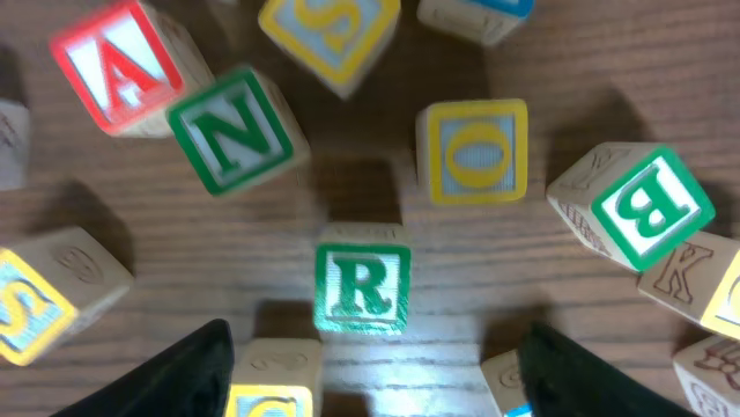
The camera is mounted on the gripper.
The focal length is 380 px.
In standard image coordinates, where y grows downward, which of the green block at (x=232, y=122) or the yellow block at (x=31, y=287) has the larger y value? the yellow block
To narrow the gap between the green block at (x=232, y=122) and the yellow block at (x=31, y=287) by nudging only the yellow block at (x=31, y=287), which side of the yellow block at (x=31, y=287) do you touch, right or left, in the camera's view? left
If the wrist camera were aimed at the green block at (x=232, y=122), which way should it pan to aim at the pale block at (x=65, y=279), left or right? left
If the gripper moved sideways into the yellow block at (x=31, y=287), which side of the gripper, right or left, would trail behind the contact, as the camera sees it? right
